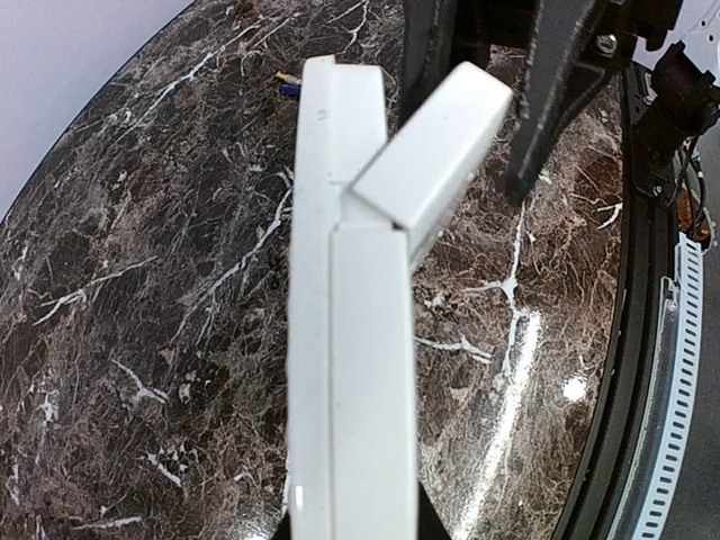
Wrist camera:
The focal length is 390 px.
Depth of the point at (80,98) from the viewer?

441 mm.

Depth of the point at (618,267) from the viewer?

323 mm.

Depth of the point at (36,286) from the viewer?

330 mm.

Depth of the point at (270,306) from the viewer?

318 mm.

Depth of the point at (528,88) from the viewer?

65 mm.

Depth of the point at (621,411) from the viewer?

271 mm.

